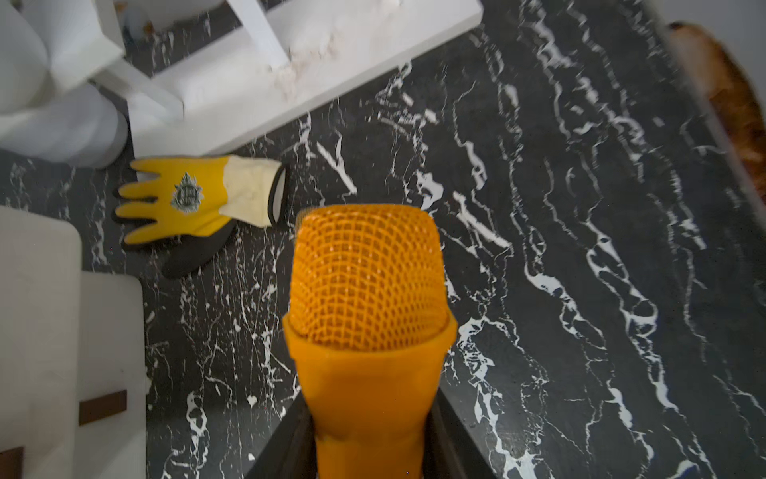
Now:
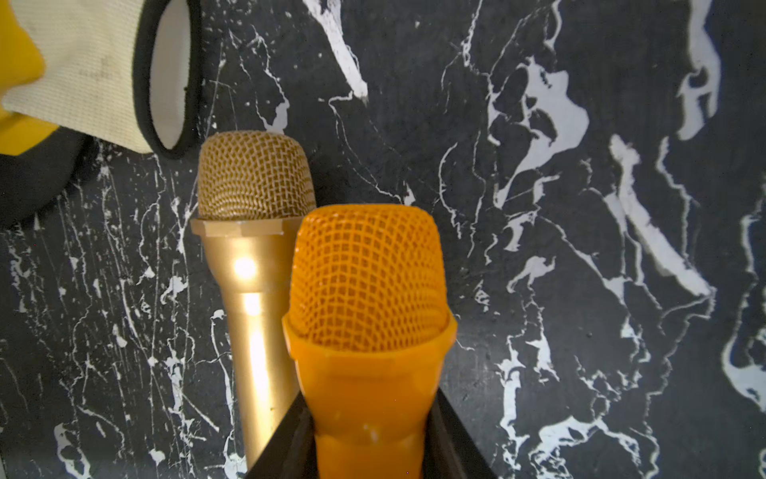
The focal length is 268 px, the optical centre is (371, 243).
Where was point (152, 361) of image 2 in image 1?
[254, 335]
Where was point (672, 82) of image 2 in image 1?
[468, 171]
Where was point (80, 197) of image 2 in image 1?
[225, 254]
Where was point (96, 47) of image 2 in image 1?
[251, 189]
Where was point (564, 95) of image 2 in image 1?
[431, 180]
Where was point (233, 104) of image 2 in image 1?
[301, 203]
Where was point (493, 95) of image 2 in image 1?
[405, 184]
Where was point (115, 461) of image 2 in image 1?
[224, 411]
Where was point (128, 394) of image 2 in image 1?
[238, 361]
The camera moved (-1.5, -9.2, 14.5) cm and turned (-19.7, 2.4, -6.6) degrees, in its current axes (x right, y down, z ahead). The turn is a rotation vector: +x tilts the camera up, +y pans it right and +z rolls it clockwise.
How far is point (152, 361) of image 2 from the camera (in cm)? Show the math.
In image 1: (254, 335)
Lens distortion: small, but non-square pixels can throw off triangulation
Estimated depth ≈ 16.4 cm
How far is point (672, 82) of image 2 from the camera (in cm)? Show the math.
In image 1: (468, 171)
Lens distortion: small, but non-square pixels can throw off triangulation
Estimated depth ≈ 10.6 cm
